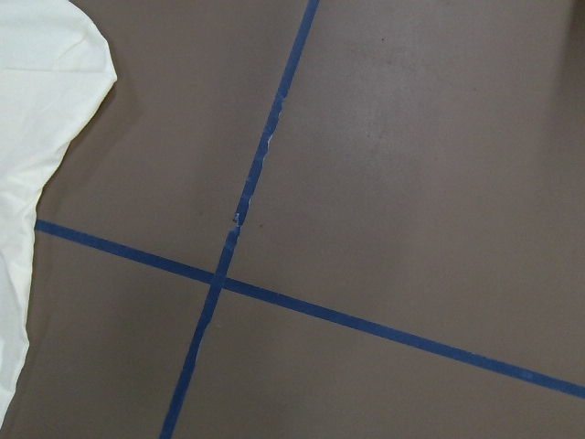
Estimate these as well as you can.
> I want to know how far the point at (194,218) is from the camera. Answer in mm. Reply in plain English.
Roughly 376 mm.
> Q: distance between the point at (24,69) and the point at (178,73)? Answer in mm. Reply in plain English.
roughly 143 mm
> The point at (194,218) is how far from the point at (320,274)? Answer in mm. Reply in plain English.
The distance is about 123 mm.
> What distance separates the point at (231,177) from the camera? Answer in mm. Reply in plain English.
383 mm from the camera.
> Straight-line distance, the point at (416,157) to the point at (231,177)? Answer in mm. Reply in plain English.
Approximately 171 mm.
